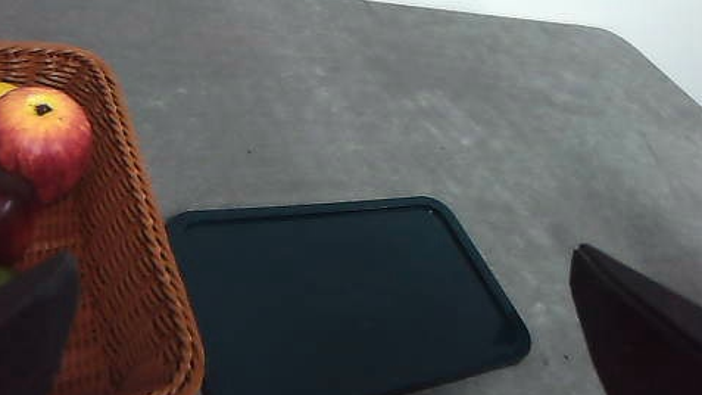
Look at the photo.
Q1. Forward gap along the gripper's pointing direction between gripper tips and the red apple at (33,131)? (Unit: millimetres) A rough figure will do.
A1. It's 276 millimeters.

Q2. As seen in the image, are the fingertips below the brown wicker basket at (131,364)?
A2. No.

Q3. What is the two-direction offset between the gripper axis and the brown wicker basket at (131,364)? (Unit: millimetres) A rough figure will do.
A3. Needs 112 millimeters left and 198 millimeters down to point at the brown wicker basket.

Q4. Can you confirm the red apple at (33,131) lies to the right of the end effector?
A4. No

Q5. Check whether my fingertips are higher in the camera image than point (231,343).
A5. Yes.

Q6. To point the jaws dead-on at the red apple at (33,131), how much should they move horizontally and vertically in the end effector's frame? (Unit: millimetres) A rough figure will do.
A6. To line the gripper up with the red apple at (33,131) in its own frame, it should move 182 millimeters left and 88 millimeters down.

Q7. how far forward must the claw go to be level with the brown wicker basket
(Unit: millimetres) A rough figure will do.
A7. Around 199 millimeters to go.

